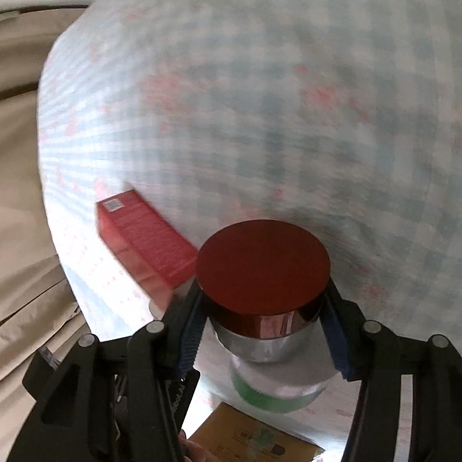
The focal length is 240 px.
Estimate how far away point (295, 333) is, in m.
0.095
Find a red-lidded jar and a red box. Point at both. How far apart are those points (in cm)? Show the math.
Red-lidded jar: pixel (264, 274), depth ≈ 9.8 cm
Red box: pixel (152, 251), depth ≈ 16.4 cm
Gap across the image ≈ 8.1 cm
Depth gap = 16.4 - 9.8 = 6.6 cm
Distance = √(gap across the image² + depth gap²) = √(8.1² + 6.6²) = 10.4 cm
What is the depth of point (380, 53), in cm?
7.6
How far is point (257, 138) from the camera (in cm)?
12.0
